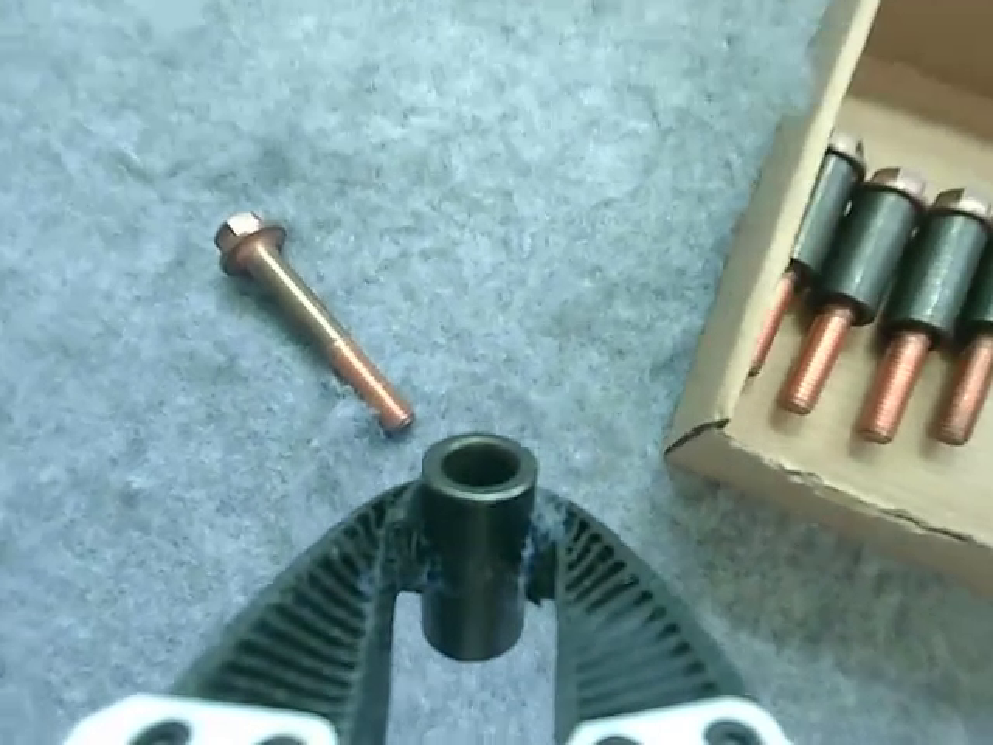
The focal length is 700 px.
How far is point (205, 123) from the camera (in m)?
0.217
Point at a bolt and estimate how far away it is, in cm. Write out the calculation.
Pixel: (250, 244)
Endpoints: (225, 221), (392, 386)
Size in the image = sqrt((392 - 225)^2 + (386 - 221)^2) = 235 px
Real size: about 6.4 cm
Depth = focal length * real size / size in the image = 700 * 6.4 / 235 = 19.1 cm
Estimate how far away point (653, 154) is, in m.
0.217
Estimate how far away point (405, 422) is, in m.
0.191
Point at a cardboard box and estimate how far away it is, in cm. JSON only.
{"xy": [905, 65], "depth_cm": 22.5}
